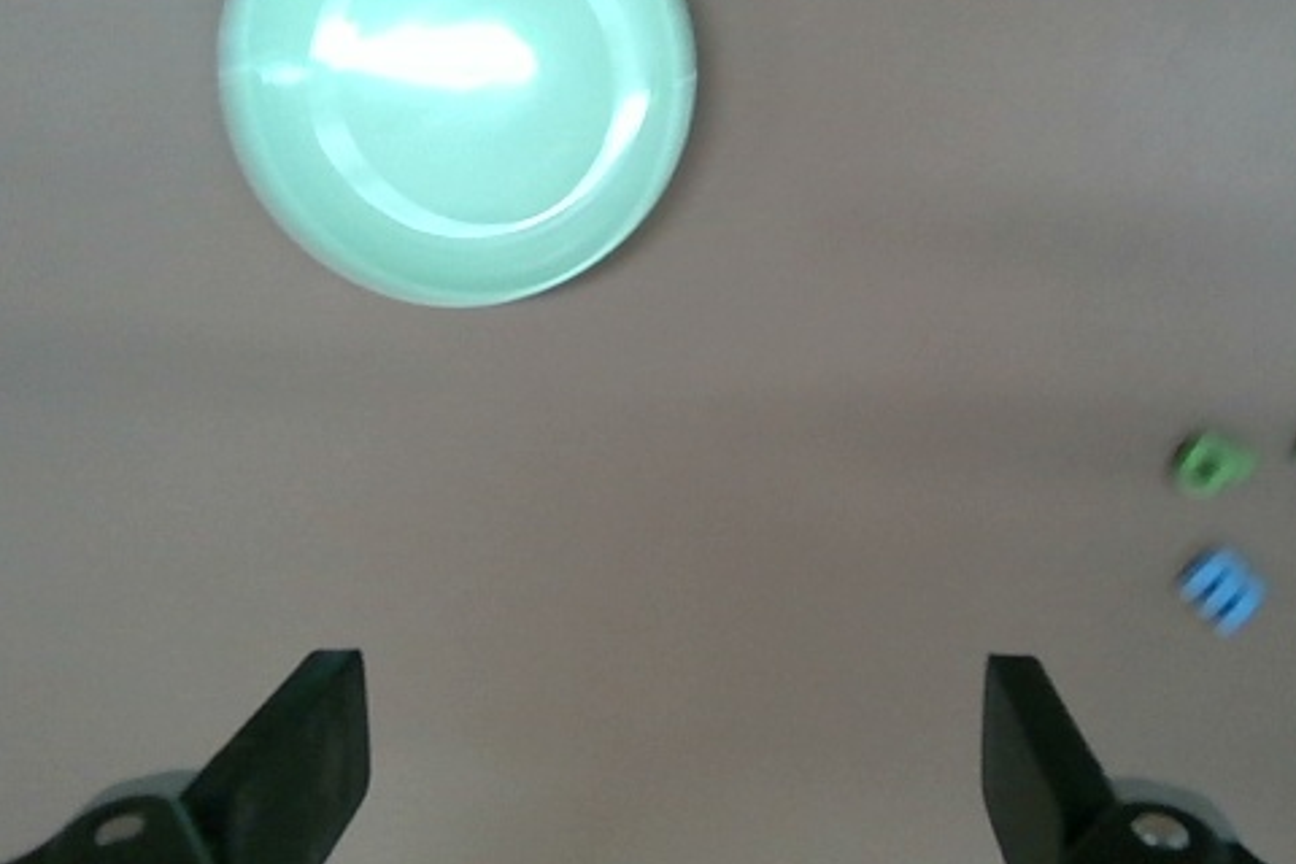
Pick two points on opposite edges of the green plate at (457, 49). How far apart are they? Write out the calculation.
Physical size ≈ 20.5 cm
Edge pixels: (220, 70), (695, 70)
Apparent size = 695 − 220 = 475 px
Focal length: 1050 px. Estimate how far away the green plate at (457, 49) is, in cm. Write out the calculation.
Depth = focal length × physical size / apparent size = 1050 × 20.5 / 475 = 45.3 cm
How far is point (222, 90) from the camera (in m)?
0.46
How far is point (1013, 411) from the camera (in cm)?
50.9
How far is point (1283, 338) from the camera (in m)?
0.50
